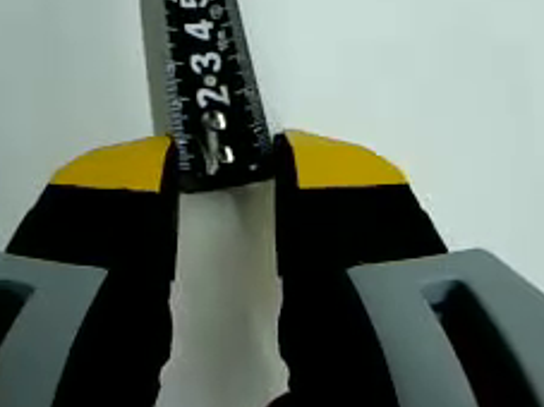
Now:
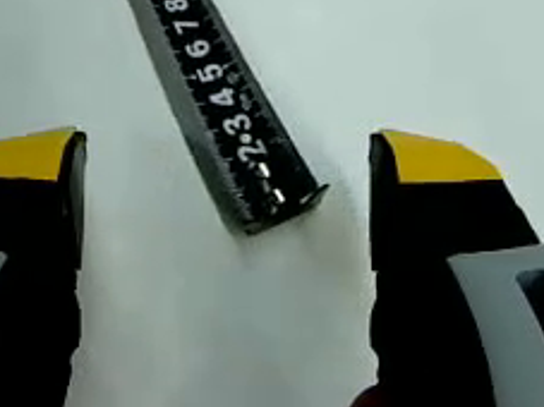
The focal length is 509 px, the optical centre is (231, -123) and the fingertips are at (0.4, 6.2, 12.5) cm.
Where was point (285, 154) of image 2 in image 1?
[247, 109]
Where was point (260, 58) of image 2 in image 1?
out of view
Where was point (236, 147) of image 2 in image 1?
[196, 87]
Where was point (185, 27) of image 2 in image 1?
out of view
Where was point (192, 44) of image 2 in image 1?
out of view
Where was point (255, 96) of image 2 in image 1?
[233, 37]
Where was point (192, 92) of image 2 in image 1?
[168, 15]
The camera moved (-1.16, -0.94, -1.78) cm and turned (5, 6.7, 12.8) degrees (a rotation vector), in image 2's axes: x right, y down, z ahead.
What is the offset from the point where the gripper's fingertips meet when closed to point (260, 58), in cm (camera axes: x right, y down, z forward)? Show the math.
In image 1: out of view, so can't triangulate
Estimated depth ≈ 16.8 cm
Right of the camera ≈ 1.0 cm
Down from the camera ≈ 6.3 cm
Offset = (right, down, depth) - fingertips = (1.0, 6.3, 16.8) - (0.4, 6.2, 12.5) = (0.6, 0.1, 4.3) cm
Would closing now pinch that exact spot? no
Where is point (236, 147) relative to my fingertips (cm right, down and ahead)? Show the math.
In image 1: (196, 87)
Lens distortion: large, but it mostly cancels out here
Corrected for the turn = (196, 87) rotated by (-5, -6.7, -12.8) degrees = (189, 153)
Disparity in x = 189 - 236 = -47 px
Pixels from centre = 189 - 231 = -42 px
Depth = (focal length · move right - pixels from centre · move ahead) / disparity = (509 · (-1.16) - (-42) · (-1.78)) / (-47) = (-590.44 - 74.76) / (-47) = -665.2 / (-47) = 14.2 cm
Right of the camera ≈ 0.1 cm
Down from the camera ≈ 8.4 cm
Offset = (right, down, depth) - fingertips = (0.1, 8.4, 14.2) - (0.4, 6.2, 12.5) = (-0.3, 2.2, 1.7) cm
Would closing now pinch that exact spot? no
